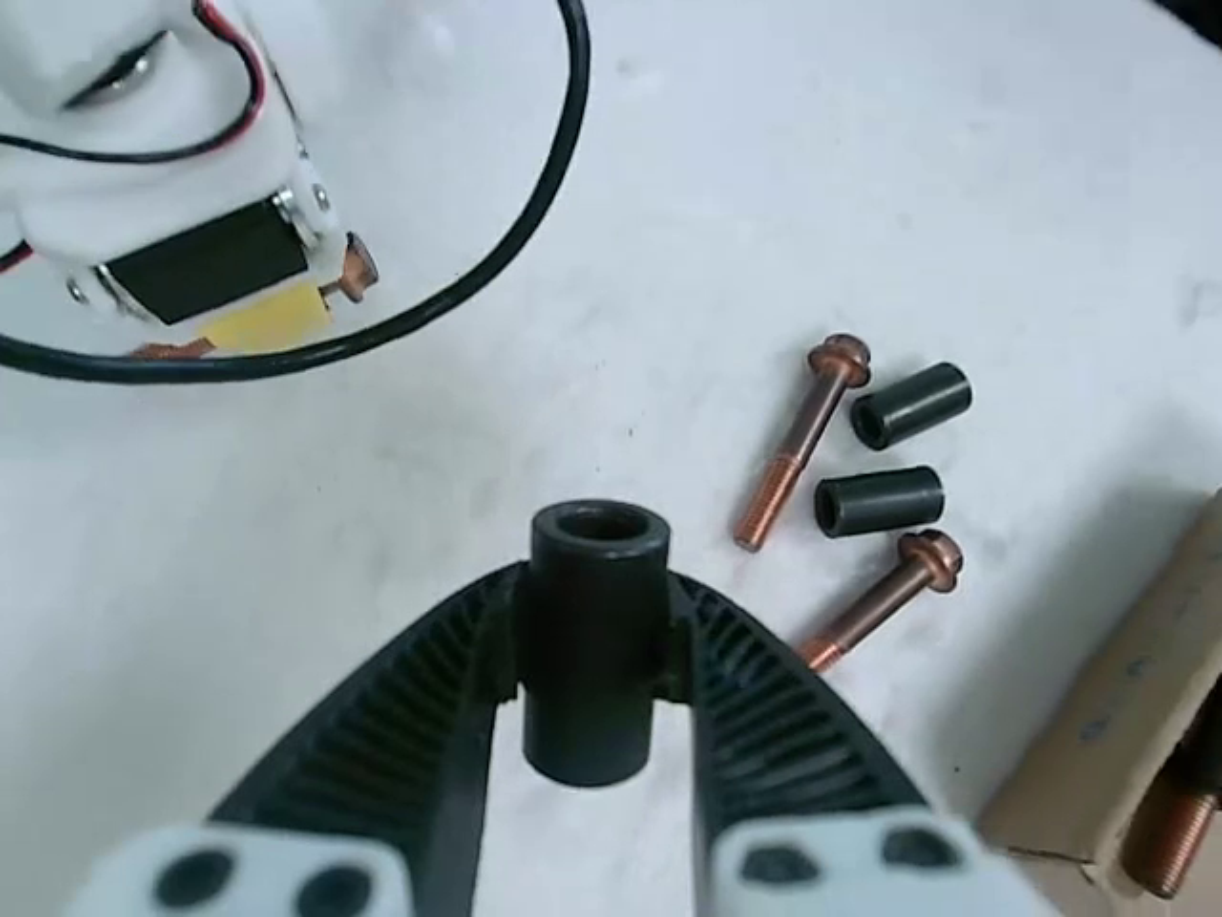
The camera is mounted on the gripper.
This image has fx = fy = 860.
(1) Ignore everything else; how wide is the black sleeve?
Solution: About 0.022 m.
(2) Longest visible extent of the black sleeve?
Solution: About 0.042 m.
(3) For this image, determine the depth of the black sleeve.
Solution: About 0.118 m.
